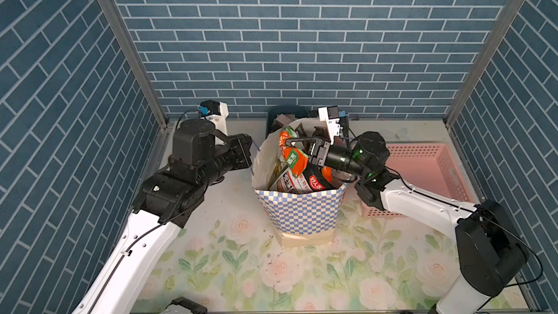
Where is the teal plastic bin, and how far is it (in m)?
(286, 109), 1.209 m
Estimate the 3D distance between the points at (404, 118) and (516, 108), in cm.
43.1
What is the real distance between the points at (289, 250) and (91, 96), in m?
0.708
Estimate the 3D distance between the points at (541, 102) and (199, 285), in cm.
105.8
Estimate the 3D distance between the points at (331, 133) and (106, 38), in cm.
74.8
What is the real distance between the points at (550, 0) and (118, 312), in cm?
115.2
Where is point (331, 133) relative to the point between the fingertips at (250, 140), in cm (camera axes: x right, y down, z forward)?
18.7, -1.4, 0.8
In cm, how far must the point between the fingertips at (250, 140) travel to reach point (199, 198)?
22.9
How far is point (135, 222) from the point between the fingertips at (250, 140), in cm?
31.3
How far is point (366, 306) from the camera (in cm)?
79.9
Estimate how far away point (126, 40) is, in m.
0.973
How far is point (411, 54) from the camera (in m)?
1.045
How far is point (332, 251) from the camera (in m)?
0.892
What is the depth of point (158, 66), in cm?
108.1
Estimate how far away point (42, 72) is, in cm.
67.2
